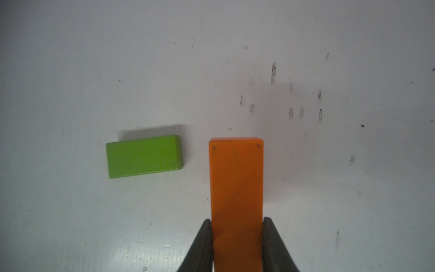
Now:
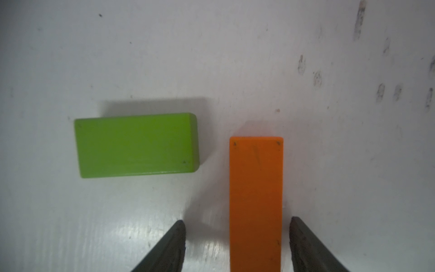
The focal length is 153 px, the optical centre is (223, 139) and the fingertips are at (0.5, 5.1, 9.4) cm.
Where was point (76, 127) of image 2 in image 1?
[107, 148]
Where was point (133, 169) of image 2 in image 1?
[142, 170]
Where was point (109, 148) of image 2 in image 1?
[126, 158]
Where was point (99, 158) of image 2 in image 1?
[120, 165]
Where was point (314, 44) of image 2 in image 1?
[249, 88]
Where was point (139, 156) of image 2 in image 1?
[145, 162]
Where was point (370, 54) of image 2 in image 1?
[282, 92]
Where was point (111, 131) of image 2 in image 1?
[128, 148]
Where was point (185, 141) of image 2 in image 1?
[173, 151]
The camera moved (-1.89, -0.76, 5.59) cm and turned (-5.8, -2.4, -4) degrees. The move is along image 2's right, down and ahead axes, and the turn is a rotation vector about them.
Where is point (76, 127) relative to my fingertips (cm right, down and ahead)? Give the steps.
Same point in image 1: (107, 148)
Lens distortion: small
Corrected for the turn = (107, 148) rotated by (5.8, 2.4, 4) degrees = (117, 125)
Disparity in x = 117 - 76 = 41 px
Pixels from centre = 117 - 223 = -106 px
Depth = (focal length · move right - pixels from centre · move ahead) / disparity = (153 · (-1.89) - (-106) · 5.59) / 41 = (-289.17 - (-592.54)) / 41 = 303.37 / 41 = 7.4 cm
Right of the camera = (x - centre x) · depth / focal length = (76 - 223) · 7.4 / 153 = -7.1 cm
Down from the camera = (y - centre y) · depth / focal length = (127 - 139) · 7.4 / 153 = -0.6 cm
From the fingertips = (right, down, depth) - fingertips = (-7.1, -0.6, 7.4) - (0.5, 5.1, 9.4) = (-7.6, -5.7, -2.0) cm
If I closed now, would that point be between the fingertips? no
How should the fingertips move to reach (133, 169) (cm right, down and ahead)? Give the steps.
Same point in image 1: (142, 170)
Lens distortion: small
Corrected for the turn = (142, 170) rotated by (5.8, 2.4, 4) degrees = (150, 148)
Disparity in y = 148 - 169 = -21 px
Pixels from centre = 148 - 139 = 9 px
Depth = (focal length · move down - pixels from centre · move ahead) / disparity = (153 · (-0.76) - 9 · 5.59) / (-21) = (-116.28 - 50.31) / (-21) = -166.59 / (-21) = 7.9 cm
Right of the camera ≈ -4.7 cm
Down from the camera ≈ 1.4 cm
From the fingertips = (right, down, depth) - fingertips = (-4.7, 1.4, 7.9) - (0.5, 5.1, 9.4) = (-5.2, -3.7, -1.5) cm
If I closed now, would that point be between the fingertips? no
